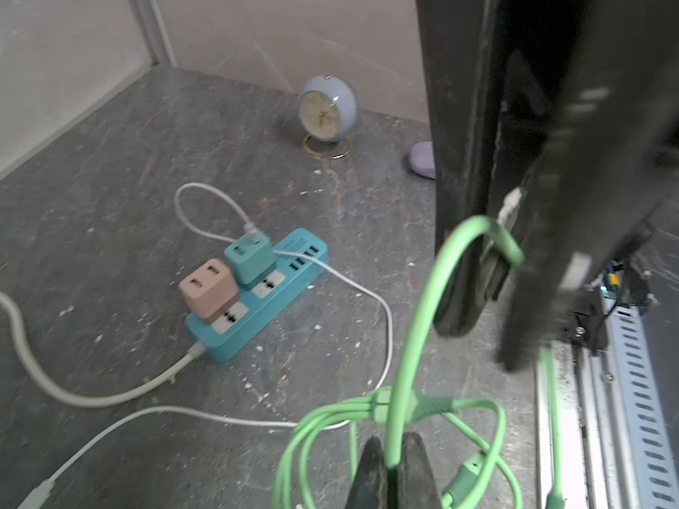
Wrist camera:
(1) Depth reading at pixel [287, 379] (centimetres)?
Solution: 38.5
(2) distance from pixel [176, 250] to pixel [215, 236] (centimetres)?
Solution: 4.5
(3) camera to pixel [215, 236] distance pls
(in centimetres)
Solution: 49.7
